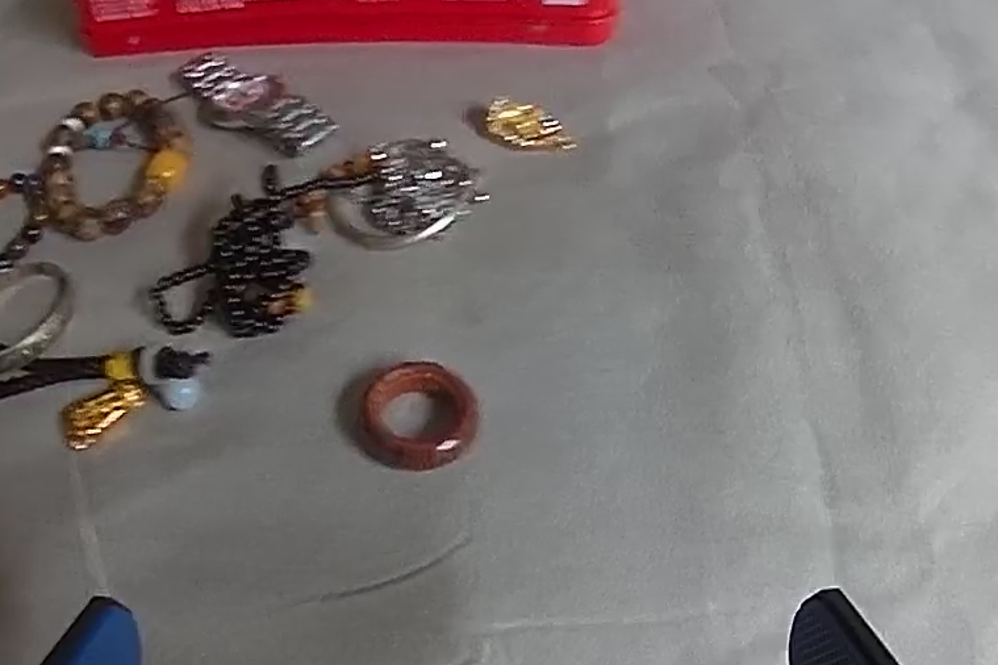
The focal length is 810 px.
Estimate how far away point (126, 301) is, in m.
0.233
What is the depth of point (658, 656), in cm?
16.4
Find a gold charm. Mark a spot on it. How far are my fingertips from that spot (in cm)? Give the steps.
Where the fingertips would meet: pixel (471, 590), depth ~ 12.9 cm
Gold charm: pixel (512, 122), depth ~ 27.4 cm
Forward = object depth - fingertip depth = 27.4 - 12.9 = 14.5 cm
Right of the fingertips ~ 1.6 cm
Down from the fingertips ~ -12.2 cm
Straight-line distance = sqrt(forward**2 + right**2 + down**2) = sqrt(14.5**2 + 1.6**2 + (-12.2)**2) = 19.0 cm
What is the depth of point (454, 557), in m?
0.180
